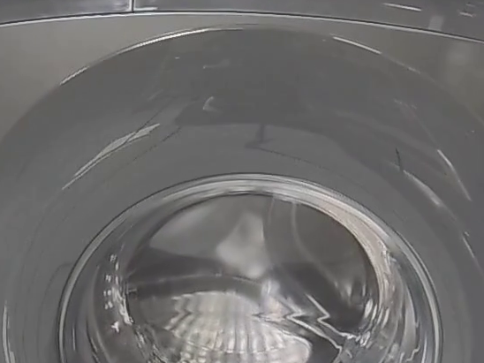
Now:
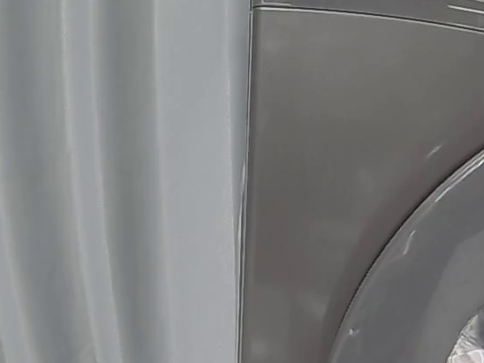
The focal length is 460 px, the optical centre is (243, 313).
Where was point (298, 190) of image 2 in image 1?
out of view
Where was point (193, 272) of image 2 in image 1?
hidden
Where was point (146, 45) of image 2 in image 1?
out of view
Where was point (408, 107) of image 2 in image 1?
out of view
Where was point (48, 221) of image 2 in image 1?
out of view
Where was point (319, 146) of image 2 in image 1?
out of view
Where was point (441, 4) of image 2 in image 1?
out of view
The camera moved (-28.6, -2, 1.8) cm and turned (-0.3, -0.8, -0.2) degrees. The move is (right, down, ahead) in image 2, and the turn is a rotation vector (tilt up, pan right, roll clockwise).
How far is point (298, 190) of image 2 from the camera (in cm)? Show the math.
Match in image 1: out of view, so can't triangulate
Depth ≈ 29.0 cm
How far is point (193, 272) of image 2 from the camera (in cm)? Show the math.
Match in image 1: hidden, so can't triangulate
Depth ≈ 85.5 cm
